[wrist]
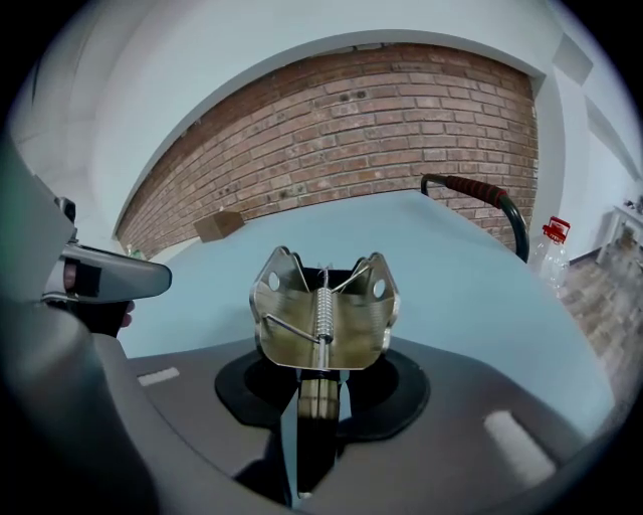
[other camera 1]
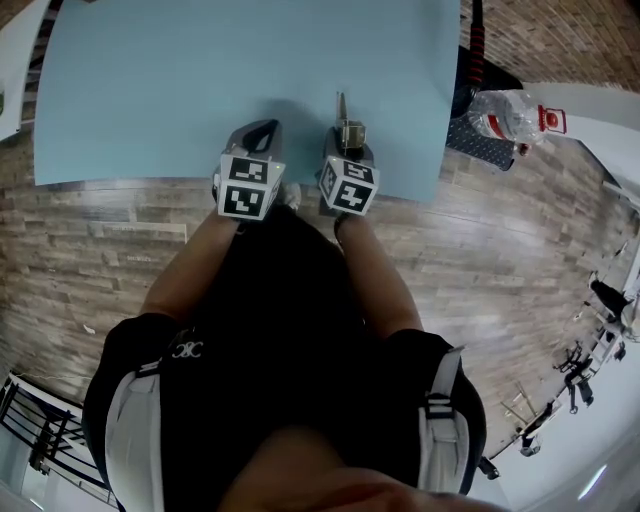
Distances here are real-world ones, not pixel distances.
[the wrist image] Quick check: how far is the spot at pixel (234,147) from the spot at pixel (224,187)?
23.8cm.
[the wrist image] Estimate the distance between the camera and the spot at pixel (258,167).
66.6cm.
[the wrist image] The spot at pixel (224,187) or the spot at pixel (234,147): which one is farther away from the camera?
The spot at pixel (224,187).
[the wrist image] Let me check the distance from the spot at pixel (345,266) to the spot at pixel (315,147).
59.8cm.
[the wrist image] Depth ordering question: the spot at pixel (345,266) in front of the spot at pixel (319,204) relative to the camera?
Yes.
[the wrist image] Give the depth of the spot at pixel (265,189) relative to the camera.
72.3cm.
